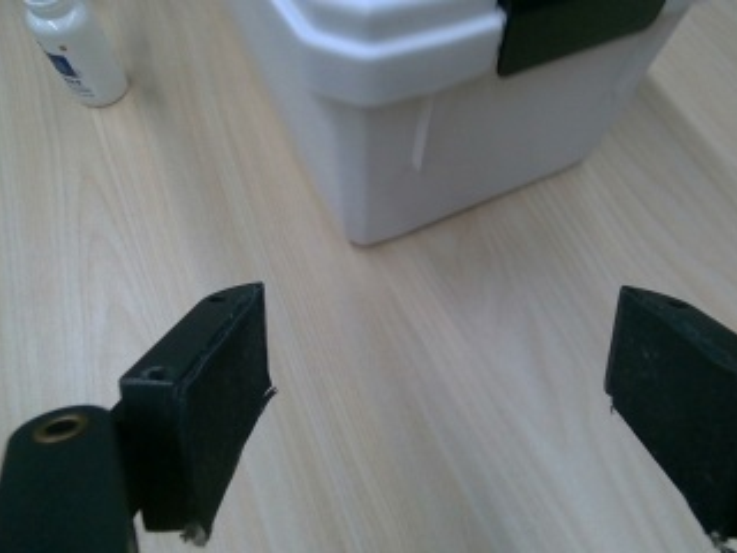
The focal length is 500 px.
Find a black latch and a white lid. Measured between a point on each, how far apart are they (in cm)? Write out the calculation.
Black latch: at (553, 28), depth ≈ 15.1 cm
White lid: at (390, 51), depth ≈ 13.6 cm
Difference in the image plane ≈ 5.1 cm
Depth difference = 15.1 − 13.6 = 1.5 cm
Distance = √(difference in the image plane² + depth difference²) = √(5.1² + 1.5²) = 5.3 cm
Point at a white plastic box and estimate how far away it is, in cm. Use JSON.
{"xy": [424, 132], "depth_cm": 18.0}
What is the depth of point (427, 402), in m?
0.230
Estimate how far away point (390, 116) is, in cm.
16.7
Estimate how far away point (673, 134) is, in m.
0.306
